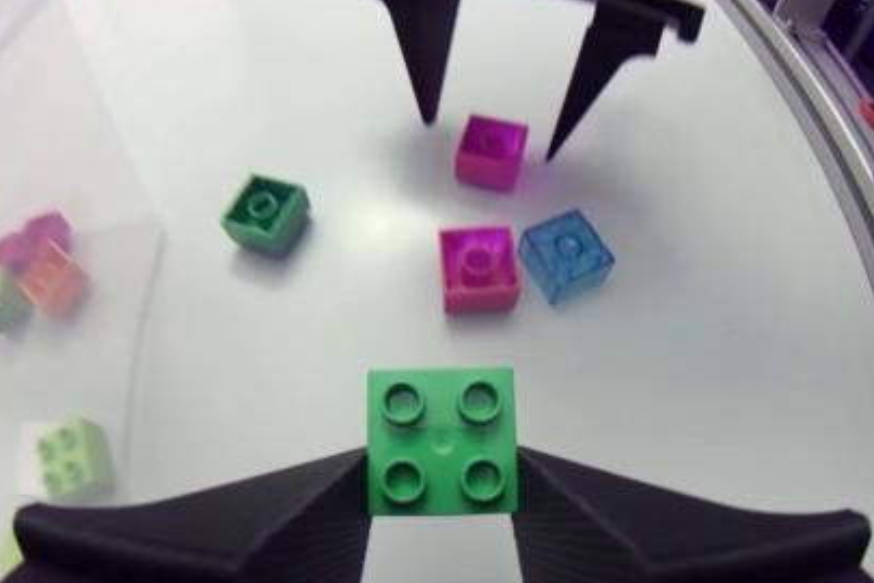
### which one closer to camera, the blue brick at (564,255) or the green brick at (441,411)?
the green brick

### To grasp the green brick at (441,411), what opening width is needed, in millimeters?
30 millimetres

